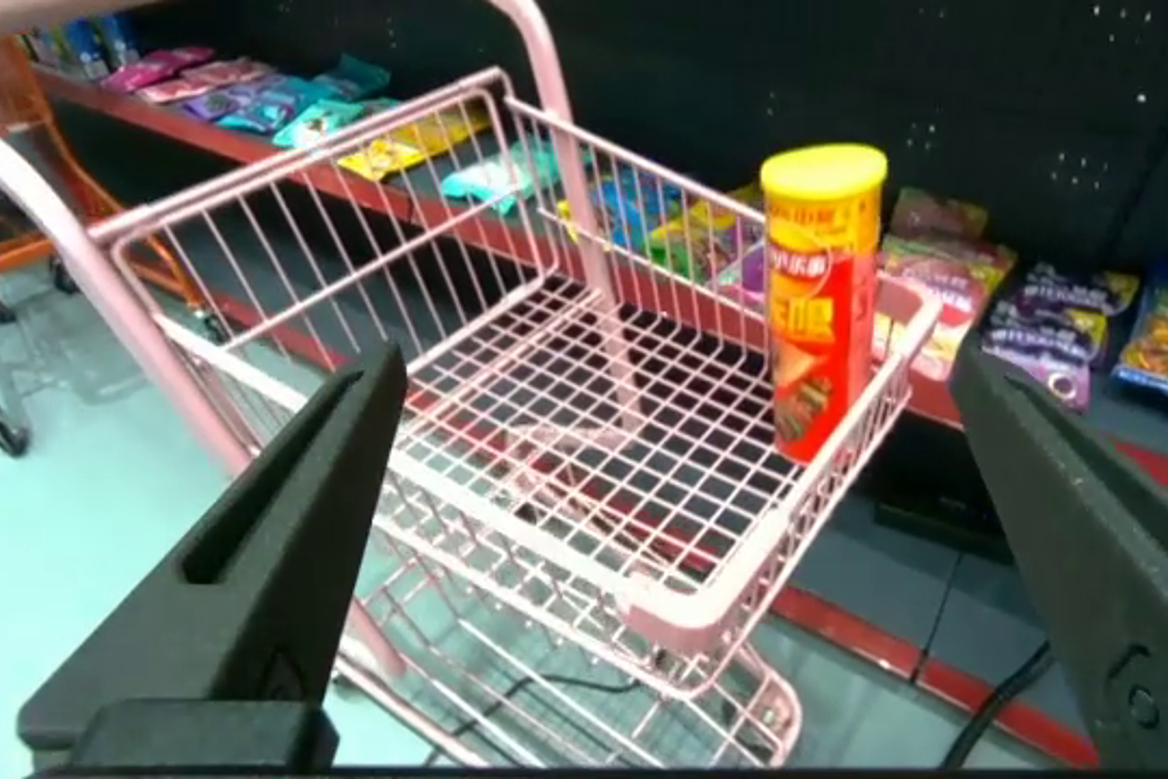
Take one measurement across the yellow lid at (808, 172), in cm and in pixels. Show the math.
Actual span ≈ 6.7 cm
Edges: (762, 172), (885, 172)
Apparent span = 885 - 762 = 123 px
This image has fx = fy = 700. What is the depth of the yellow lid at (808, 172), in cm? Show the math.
Depth = focal length × actual span / apparent span = 700 × 6.7 / 123 = 38.1 cm
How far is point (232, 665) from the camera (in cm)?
7.0
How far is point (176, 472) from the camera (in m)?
1.361
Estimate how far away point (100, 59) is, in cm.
146.2
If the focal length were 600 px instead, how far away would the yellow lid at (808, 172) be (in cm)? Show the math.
Depth = focal length × actual span / apparent span = 600 × 6.7 / 123 = 32.7 cm
